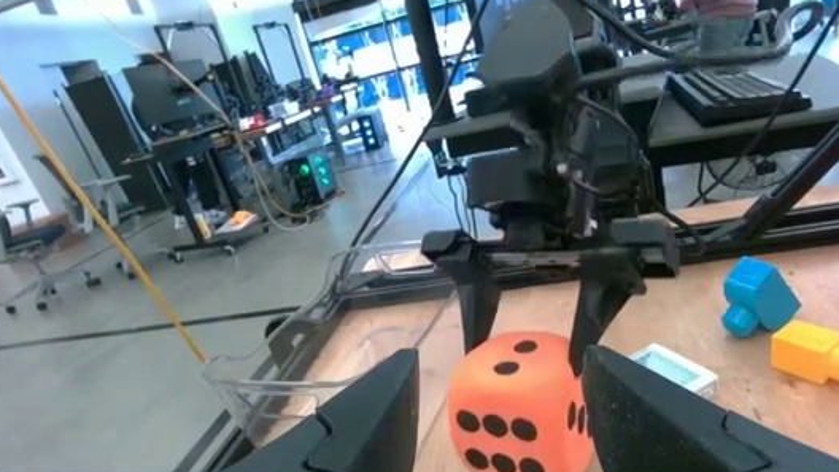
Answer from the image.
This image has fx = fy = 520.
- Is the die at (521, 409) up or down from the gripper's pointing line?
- Down.
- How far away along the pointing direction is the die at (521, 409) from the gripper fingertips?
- 159mm.
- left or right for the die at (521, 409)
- Right.
